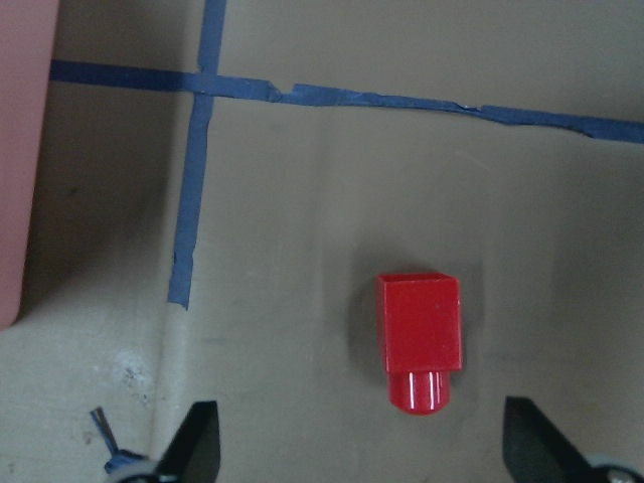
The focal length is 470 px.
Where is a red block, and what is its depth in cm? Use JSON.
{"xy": [419, 304], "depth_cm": 18.8}
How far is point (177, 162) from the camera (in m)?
0.221
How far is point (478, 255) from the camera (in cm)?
22.0
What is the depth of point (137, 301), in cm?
22.1
